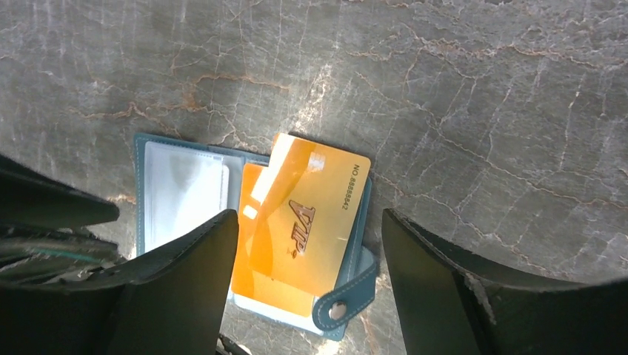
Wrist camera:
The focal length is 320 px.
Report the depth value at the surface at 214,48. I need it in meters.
0.186
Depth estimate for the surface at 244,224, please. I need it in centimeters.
19.0
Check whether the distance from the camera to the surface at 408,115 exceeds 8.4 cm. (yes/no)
yes
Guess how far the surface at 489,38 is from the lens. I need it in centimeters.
14.3
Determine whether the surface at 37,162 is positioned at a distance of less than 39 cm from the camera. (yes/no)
yes
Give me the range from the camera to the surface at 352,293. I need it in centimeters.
16.8
